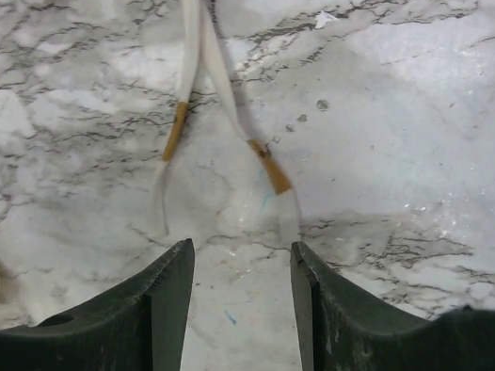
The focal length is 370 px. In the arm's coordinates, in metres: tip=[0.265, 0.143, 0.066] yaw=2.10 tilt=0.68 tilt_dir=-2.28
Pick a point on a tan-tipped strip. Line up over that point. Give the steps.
Tan-tipped strip: at (278, 178)
Where the gripper would land: (270, 216)
Offset right in the picture ≈ 0.005 m
Offset up in the picture ≈ 0.022 m
Picture right, in the arm's axes = (cos(yaw), sin(yaw)) = (cos(2.10), sin(2.10)) = (-0.505, 0.863)
Picture up, in the arm's axes = (-sin(yaw), cos(yaw)) = (-0.863, -0.505)
Move = offset right * picture right + offset up * picture up = 0.005 * (-0.505, 0.863) + 0.022 * (-0.863, -0.505) = (-0.022, -0.007) m
New position = tip + move = (0.265, 0.143) + (-0.022, -0.007) = (0.243, 0.136) m
Distance to move = sqrt((-0.022)^2 + (-0.007)^2) = 0.023 m
Lined up before the move (within 0.02 m)? 0.023 >= 0.02, so no
